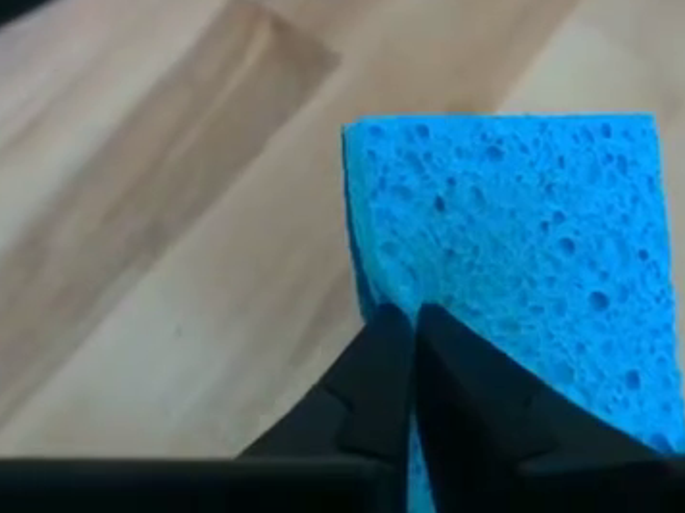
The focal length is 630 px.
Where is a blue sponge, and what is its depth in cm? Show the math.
Location: (508, 229)
Endpoints: (363, 299), (667, 273)
Size in pixels = sqrt((667 - 363)^2 + (299 - 273)^2) = 305 px
Real size ≈ 5.8 cm
Depth = focal length * real size / size in pixels = 630 * 5.8 / 305 = 12.0 cm
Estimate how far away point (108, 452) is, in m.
0.129
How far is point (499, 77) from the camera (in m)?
0.181
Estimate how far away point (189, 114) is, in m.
0.165
